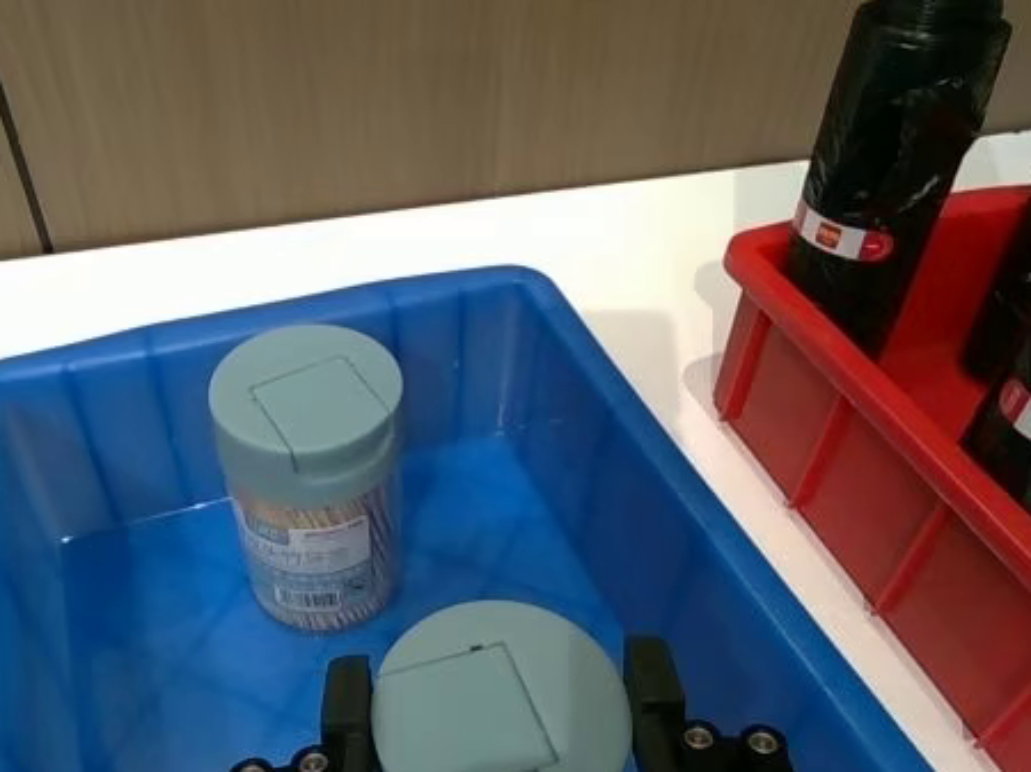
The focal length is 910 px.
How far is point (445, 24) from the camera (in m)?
0.409
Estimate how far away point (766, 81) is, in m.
0.486
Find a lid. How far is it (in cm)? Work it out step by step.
Position in the image: (308, 395)
Opposite edges: (214, 416), (397, 416)
Span in the image = 397 - 214 = 183 px
Real span ≈ 4.4 cm
Depth = focal length · real span / span in the image = 910 · 4.4 / 183 = 21.9 cm
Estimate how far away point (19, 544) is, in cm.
23.4
